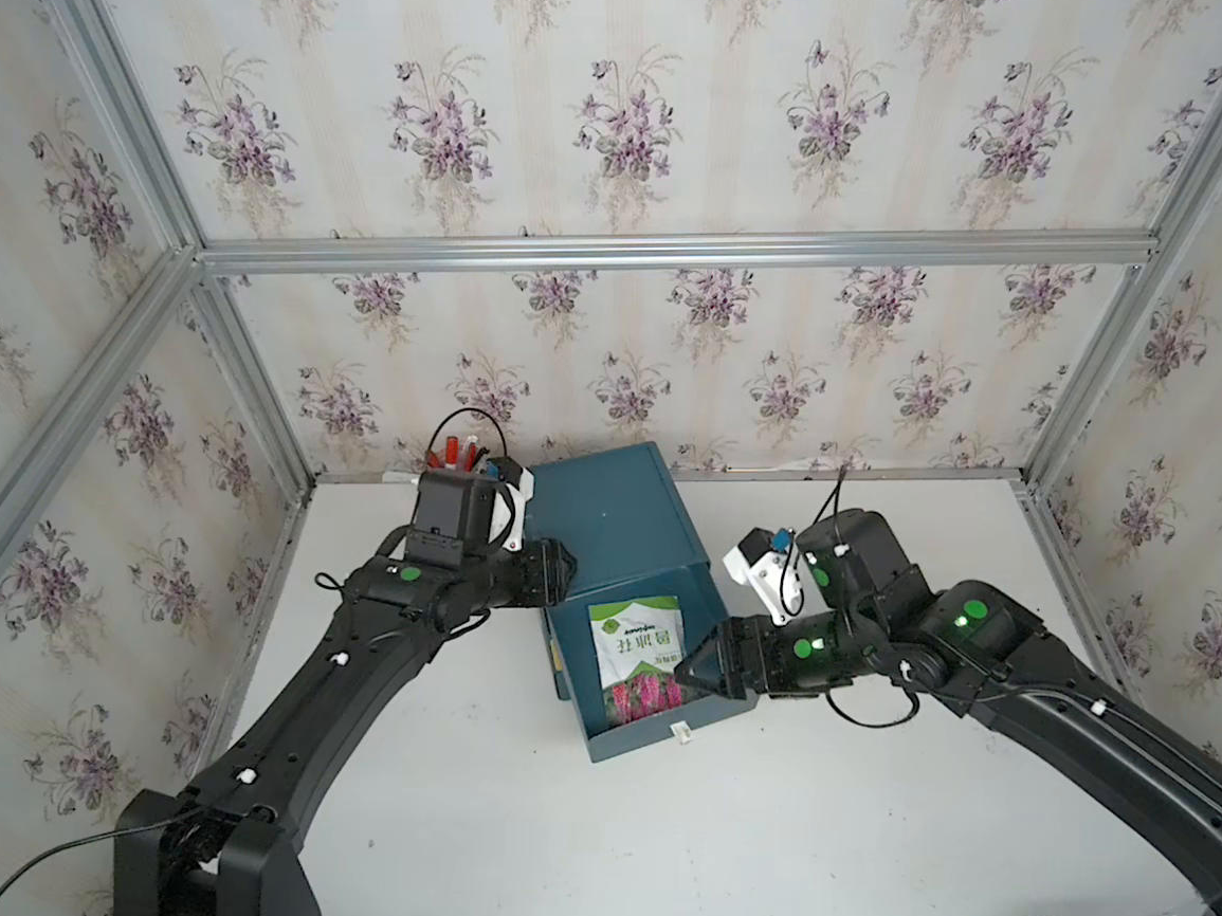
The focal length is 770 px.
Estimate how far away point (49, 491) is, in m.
0.70
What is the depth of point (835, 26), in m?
0.81
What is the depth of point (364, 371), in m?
1.11
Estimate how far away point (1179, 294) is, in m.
0.96
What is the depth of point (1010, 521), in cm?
119.2
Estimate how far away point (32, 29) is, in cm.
72.6
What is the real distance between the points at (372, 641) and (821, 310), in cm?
78.8
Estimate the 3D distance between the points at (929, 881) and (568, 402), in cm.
79.2
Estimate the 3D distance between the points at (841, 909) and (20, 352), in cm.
97.7
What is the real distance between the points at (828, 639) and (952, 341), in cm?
68.1
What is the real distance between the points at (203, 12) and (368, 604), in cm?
66.9
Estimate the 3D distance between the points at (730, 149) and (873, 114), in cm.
16.3
